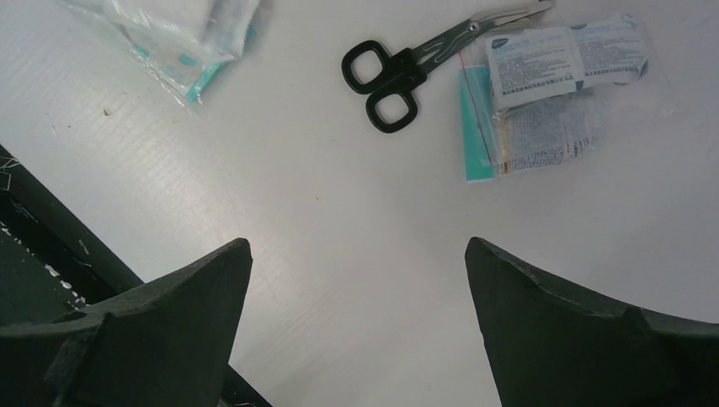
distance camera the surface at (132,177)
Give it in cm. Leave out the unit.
25.3
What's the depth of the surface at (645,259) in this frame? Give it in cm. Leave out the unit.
27.5
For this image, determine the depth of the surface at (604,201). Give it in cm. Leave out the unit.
26.6
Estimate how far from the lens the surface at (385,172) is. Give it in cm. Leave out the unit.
25.8
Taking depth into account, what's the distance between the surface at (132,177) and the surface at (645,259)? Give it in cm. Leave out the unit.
38.2
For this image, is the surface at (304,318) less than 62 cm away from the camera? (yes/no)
Yes.
